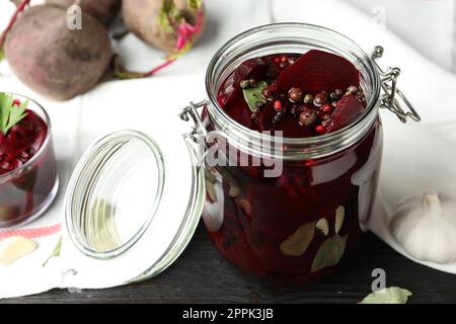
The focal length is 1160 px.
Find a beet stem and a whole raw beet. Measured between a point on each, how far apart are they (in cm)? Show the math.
Beet stem: pixel (171, 58), depth ≈ 85.6 cm
Whole raw beet: pixel (57, 52), depth ≈ 80.9 cm
Offset in the image plane ≈ 7.7 cm
Depth offset = 85.6 - 80.9 = 4.7 cm
Straight-line distance = sqrt(offset in the image plane^2 + depth offset^2) = sqrt(7.7^2 + 4.7^2) = 9.0 cm
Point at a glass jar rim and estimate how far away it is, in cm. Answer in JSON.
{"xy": [309, 140], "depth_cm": 63.3}
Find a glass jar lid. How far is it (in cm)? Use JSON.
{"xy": [131, 207], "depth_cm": 73.6}
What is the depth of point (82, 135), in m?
0.811
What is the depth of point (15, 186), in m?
0.746
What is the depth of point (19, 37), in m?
0.817
